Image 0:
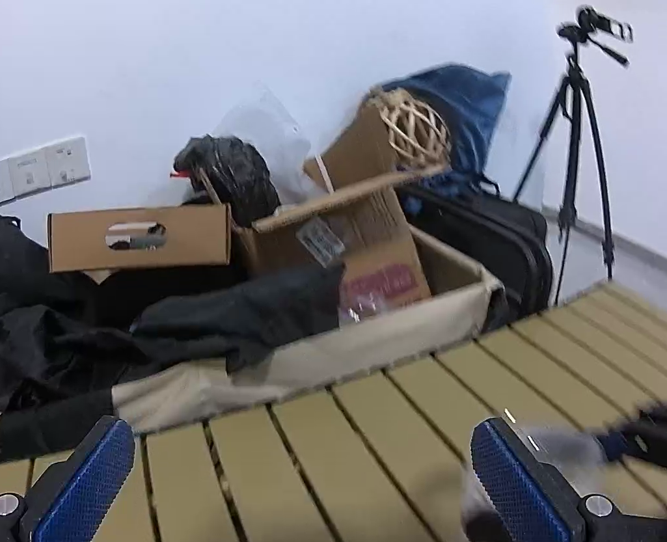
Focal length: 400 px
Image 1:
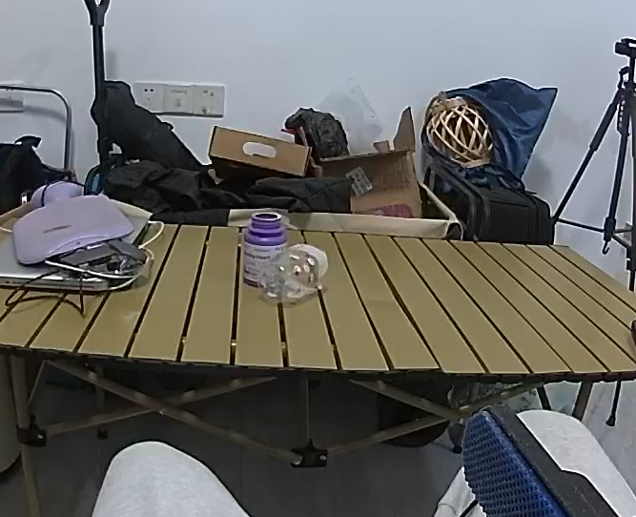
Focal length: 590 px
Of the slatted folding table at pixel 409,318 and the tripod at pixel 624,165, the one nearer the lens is the slatted folding table.
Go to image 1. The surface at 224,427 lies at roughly 29.6 in from the camera.
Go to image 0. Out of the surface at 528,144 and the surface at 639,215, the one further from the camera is the surface at 639,215.
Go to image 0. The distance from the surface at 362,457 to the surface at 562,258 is 46.1 in.
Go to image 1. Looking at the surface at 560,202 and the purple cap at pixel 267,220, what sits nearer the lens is the purple cap at pixel 267,220.
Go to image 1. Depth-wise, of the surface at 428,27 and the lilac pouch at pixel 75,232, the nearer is the lilac pouch at pixel 75,232.
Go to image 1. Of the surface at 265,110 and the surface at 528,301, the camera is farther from the surface at 265,110.
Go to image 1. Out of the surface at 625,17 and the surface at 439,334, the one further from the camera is the surface at 625,17.
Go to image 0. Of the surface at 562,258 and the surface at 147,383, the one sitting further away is the surface at 562,258.
